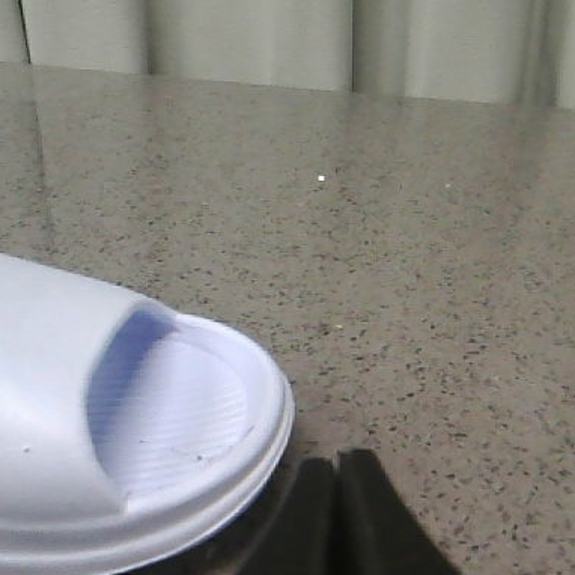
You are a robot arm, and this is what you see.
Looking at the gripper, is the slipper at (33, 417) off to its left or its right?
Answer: left
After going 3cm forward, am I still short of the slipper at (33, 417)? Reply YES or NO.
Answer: YES
